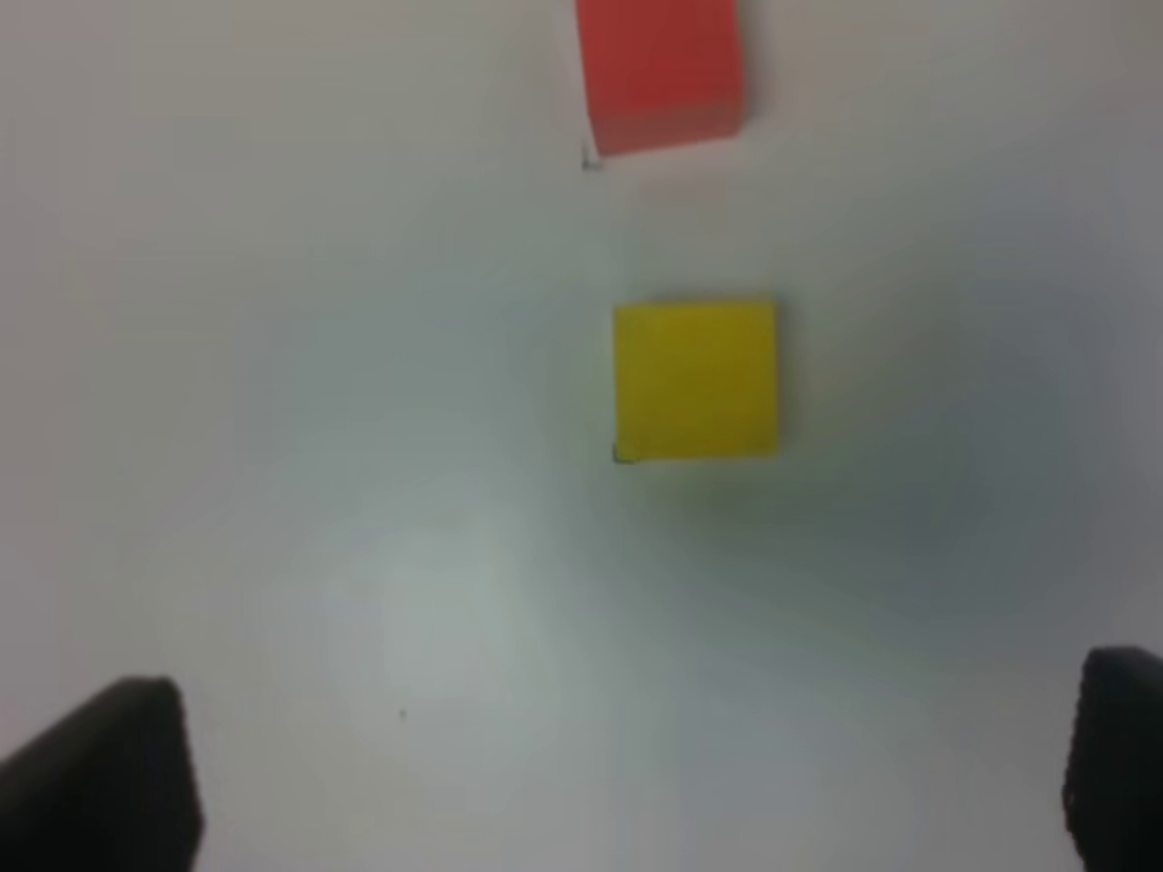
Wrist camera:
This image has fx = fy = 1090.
**Question:** Teleop here, how wide is the yellow cube near <698, 380> so I can set the jaws in cm? Reply in plain English.
**Answer:** It's about 4.1 cm across.

**Question:** Checking: how far is the yellow cube near <698, 380> from the red cube near <660, 75> in cm? Reply in plain English.
**Answer:** approx 7.7 cm

